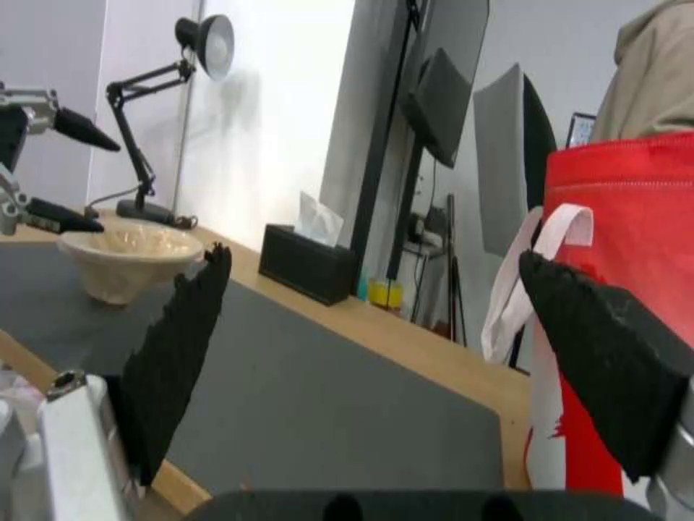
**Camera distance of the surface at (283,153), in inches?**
roughly 40.4 inches

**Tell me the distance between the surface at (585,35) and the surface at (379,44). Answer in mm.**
roughly 2377 millimetres

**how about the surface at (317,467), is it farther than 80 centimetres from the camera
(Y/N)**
N

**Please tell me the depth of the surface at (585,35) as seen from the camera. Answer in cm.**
roughly 258.5 centimetres

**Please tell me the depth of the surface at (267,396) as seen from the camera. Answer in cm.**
roughly 42.3 centimetres

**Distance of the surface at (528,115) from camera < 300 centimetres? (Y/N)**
Y

